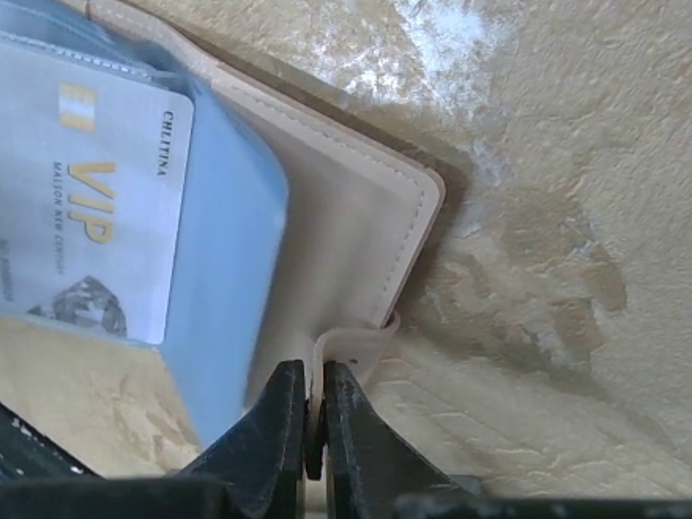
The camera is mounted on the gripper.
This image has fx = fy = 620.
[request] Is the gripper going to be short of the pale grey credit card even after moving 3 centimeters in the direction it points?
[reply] Yes
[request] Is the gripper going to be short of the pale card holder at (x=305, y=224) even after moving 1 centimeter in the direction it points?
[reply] Yes
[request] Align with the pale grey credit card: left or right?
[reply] left
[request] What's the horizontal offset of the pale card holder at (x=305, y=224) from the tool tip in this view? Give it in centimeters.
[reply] 0.3 left
